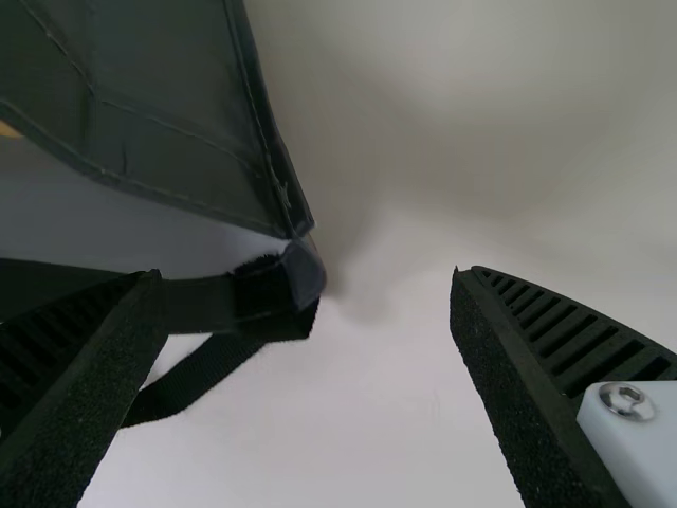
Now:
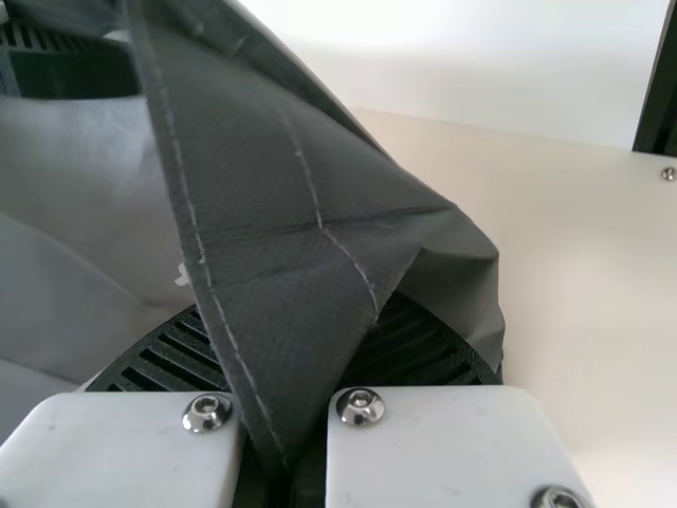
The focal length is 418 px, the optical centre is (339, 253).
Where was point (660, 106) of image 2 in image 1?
out of view
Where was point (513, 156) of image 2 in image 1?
out of view
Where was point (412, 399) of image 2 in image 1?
moved
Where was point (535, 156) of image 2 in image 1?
out of view
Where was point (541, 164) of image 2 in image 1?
out of view
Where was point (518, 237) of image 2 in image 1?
[510, 51]
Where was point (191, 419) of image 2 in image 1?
moved
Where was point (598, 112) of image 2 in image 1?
out of view
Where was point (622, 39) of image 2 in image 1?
out of view
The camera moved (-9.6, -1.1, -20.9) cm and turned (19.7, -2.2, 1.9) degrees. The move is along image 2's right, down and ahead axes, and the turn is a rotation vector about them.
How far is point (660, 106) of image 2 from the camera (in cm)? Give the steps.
Same point in image 1: out of view, so can't triangulate
Depth ≈ 34.5 cm
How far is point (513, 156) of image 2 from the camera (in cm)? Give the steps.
Same point in image 1: out of view, so can't triangulate
Depth ≈ 45.6 cm
